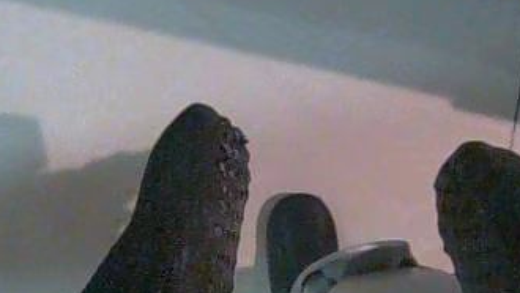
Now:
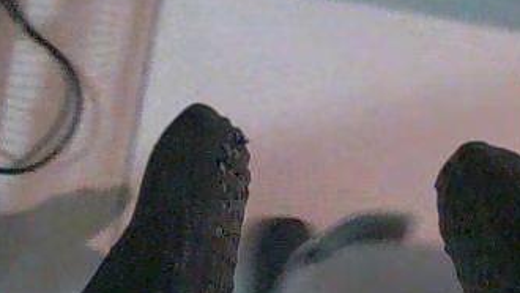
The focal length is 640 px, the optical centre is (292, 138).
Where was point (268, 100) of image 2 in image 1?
[55, 124]
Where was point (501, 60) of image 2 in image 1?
[293, 95]
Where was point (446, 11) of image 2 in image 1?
[240, 44]
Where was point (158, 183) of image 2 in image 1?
on the gripper
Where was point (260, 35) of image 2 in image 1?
[52, 59]
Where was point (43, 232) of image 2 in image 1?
out of view
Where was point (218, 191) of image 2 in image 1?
on the gripper
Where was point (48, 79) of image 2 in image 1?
out of view
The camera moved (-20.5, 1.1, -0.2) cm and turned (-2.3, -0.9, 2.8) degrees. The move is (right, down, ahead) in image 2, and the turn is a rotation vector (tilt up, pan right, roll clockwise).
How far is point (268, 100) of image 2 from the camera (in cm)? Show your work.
Same point in image 1: (55, 124)
Lens distortion: small
With the camera's turn undone = (55, 124) rotated by (2.3, 0.9, -2.8) degrees = (65, 110)
Shift in x = 65 - 268 = -203 px
Pixels from centre = 65 - 292 = -227 px
Depth = (focal length * move right - pixels from centre * move ahead) / shift = (640 * (-20.5) - (-227) * (-0.2)) / (-203) = (-13120 - 45.4) / (-203) = -13165.4 / (-203) = 64.9 cm
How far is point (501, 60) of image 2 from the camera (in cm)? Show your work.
Same point in image 1: (293, 95)
Lens distortion: small
With the camera's turn undone = (293, 95) rotated by (2.3, 0.9, -2.8) degrees = (300, 69)
Shift in x = 300 - 501 = -201 px
Pixels from centre = 300 - 292 = 8 px
Depth = (focal length * move right - pixels from centre * move ahead) / shift = (640 * (-20.5) - 8 * (-0.2)) / (-201) = (-13120 - (-1.6)) / (-201) = -13118.4 / (-201) = 65.3 cm
